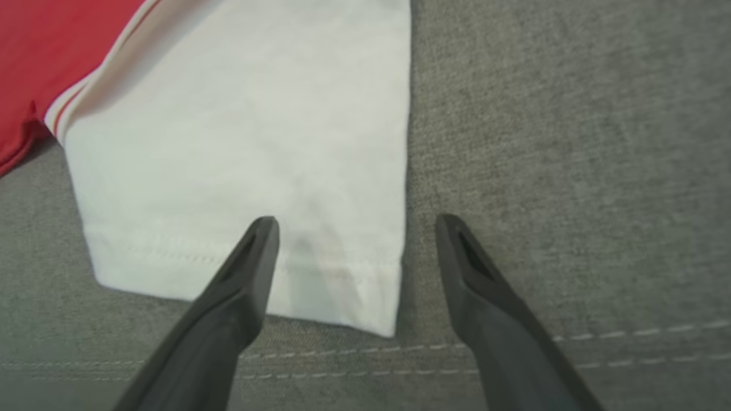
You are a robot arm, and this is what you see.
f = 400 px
Length of the straight line joining pixel (x=462, y=397) and pixel (x=234, y=180)?
A: 49.3 cm B: 27.5 cm C: 8.5 cm D: 15.3 cm
-> C
Length of the straight line joining pixel (x=321, y=122) and pixel (x=598, y=93)?
A: 4.3 cm B: 6.5 cm
-> B
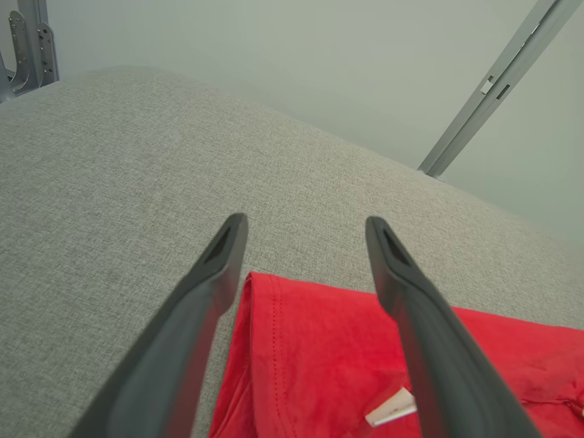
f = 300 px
Length of the straight line joining pixel (x=98, y=184) and pixel (x=334, y=286)?
A: 9.0 cm B: 18.3 cm C: 4.4 cm
-> B
Length of the straight line joining pixel (x=188, y=219) and pixel (x=170, y=113)?
A: 15.1 cm B: 6.9 cm
-> A
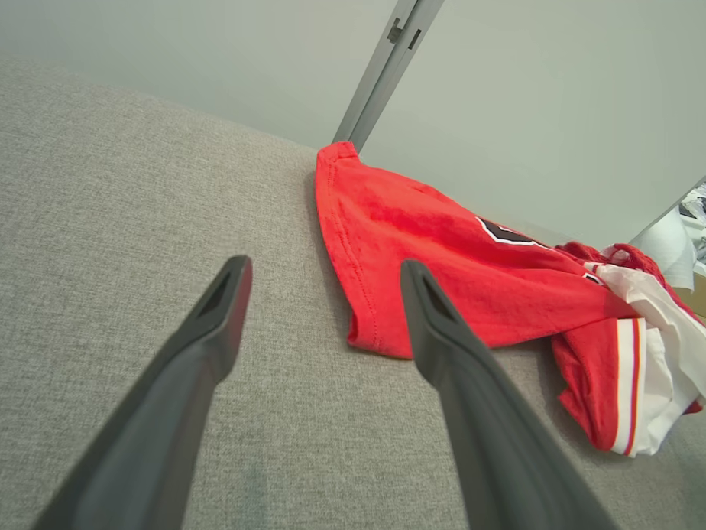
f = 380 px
Length of the straight line joining pixel (x=244, y=364) and pixel (x=589, y=413)?
A: 21.2 cm B: 46.1 cm C: 9.7 cm
-> A
Length of the straight line joining pixel (x=493, y=456) and pixel (x=608, y=122)?
A: 96.8 cm B: 36.9 cm C: 156.8 cm D: 59.8 cm
-> A
